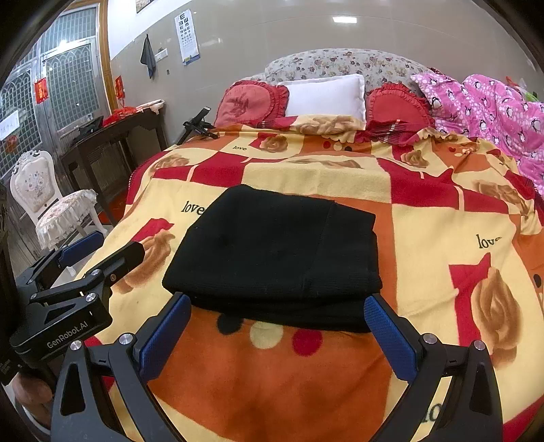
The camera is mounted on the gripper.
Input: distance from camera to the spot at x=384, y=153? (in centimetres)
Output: 62.1 cm or so.
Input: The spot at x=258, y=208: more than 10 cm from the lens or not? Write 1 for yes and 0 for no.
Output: 1
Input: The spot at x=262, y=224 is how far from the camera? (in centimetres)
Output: Looks like 21.6 cm.
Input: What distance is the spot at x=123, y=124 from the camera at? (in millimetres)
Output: The spot at x=123, y=124 sits about 1170 mm away.
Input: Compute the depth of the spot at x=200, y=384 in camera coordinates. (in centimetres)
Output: Its depth is about 14.0 cm.
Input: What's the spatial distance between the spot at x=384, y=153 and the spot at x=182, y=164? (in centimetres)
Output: ~68.0 cm
